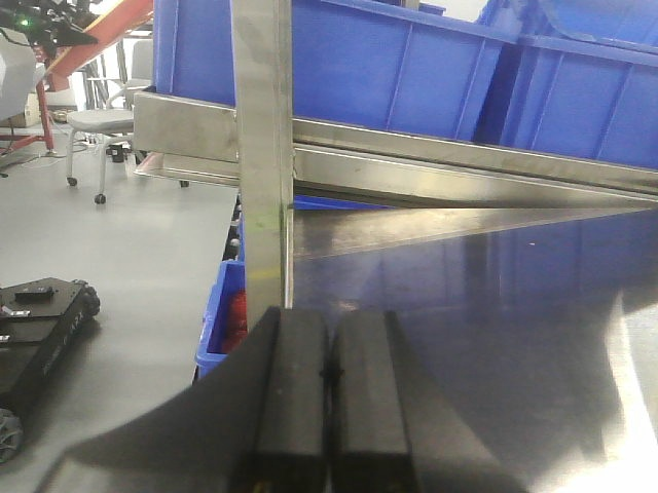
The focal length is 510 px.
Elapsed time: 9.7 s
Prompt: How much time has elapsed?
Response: 9.7 seconds

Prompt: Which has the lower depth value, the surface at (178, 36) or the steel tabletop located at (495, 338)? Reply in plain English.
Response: I'd say the steel tabletop located at (495, 338).

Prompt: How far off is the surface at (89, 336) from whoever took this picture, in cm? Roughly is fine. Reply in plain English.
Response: 161 cm or so.

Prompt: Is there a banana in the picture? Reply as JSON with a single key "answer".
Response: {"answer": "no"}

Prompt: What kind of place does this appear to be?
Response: It looks like an indoor workshop or lab with a smooth grey floor.

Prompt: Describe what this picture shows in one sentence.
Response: Dark gripper fingers point toward a shiny metal table, with blue plastic bins on a metal shelf behind it and a wheeled chair in the background.

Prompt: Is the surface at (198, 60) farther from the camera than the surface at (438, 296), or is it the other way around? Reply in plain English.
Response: That's the surface at (198, 60).

